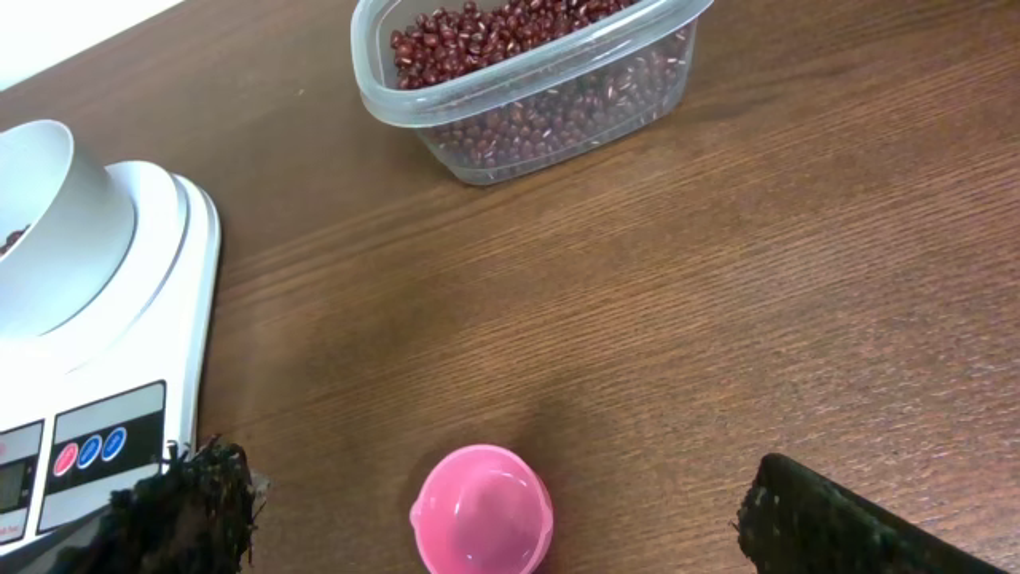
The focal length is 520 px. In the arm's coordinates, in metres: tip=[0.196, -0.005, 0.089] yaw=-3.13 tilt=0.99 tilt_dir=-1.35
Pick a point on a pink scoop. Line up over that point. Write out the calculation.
Pink scoop: at (483, 509)
Going straight down, the gripper lands at: (594, 529)
Error right in the picture ≈ -0.038 m
Error up in the picture ≈ 0.006 m
Picture right, in the arm's axes = (cos(yaw), sin(yaw)) = (cos(-3.13), sin(-3.13)) = (-1.000, -0.012)
Picture up, in the arm's axes = (-sin(yaw), cos(yaw)) = (0.012, -1.000)
Move = error right × picture right + error up × picture up = -0.038 × (-1.000, -0.012) + 0.006 × (0.012, -1.000) = (0.038, -0.006) m
New position = tip + move = (0.196, -0.005) + (0.038, -0.006) = (0.234, -0.011) m
Distance to move = √(0.038² + (-0.006)²) = 0.038 m
Already lined up (within 0.02 m)? 0.038 ≥ 0.02, so no
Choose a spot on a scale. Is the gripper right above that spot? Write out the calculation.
Scale: at (101, 377)
Going straight down, the gripper lands at: (594, 529)
Error right in the picture ≈ -0.236 m
Error up in the picture ≈ 0.071 m
Picture right, in the arm's axes = (cos(yaw), sin(yaw)) = (cos(-3.13), sin(-3.13)) = (-1.000, -0.012)
Picture up, in the arm's axes = (-sin(yaw), cos(yaw)) = (0.012, -1.000)
Move = error right × picture right + error up × picture up = -0.236 × (-1.000, -0.012) + 0.071 × (0.012, -1.000) = (0.237, -0.068) m
New position = tip + move = (0.196, -0.005) + (0.237, -0.068) = (0.433, -0.073) m
Distance to move = √(0.237² + (-0.068)²) = 0.247 m
Lined up (within 0.02 m)? 0.247 ≥ 0.02, so no
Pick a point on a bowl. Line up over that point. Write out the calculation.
Bowl: at (61, 201)
Going straight down, the gripper lands at: (594, 529)
Error right in the picture ≈ -0.217 m
Error up in the picture ≈ 0.131 m
Picture right, in the arm's axes = (cos(yaw), sin(yaw)) = (cos(-3.13), sin(-3.13)) = (-1.000, -0.012)
Picture up, in the arm's axes = (-sin(yaw), cos(yaw)) = (0.012, -1.000)
Move = error right × picture right + error up × picture up = -0.217 × (-1.000, -0.012) + 0.131 × (0.012, -1.000) = (0.219, -0.128) m
New position = tip + move = (0.196, -0.005) + (0.219, -0.128) = (0.415, -0.133) m
Distance to move = √(0.219² + (-0.128)²) = 0.254 m
Already lined up (within 0.02 m)? 0.254 ≥ 0.02, so no
